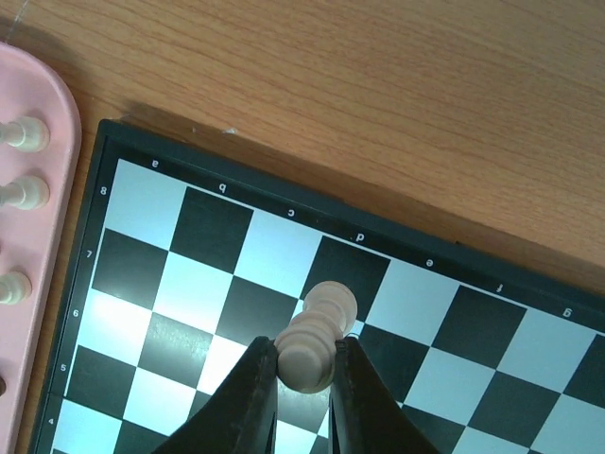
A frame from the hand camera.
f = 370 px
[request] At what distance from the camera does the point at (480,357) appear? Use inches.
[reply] 6.5 in.
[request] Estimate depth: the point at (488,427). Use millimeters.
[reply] 171 mm.
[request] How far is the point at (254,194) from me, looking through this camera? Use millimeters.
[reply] 160 mm.
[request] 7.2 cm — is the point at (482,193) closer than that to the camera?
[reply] No.
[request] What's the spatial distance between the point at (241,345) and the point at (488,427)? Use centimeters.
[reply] 12.2 cm.
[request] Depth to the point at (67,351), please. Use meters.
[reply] 0.183 m.
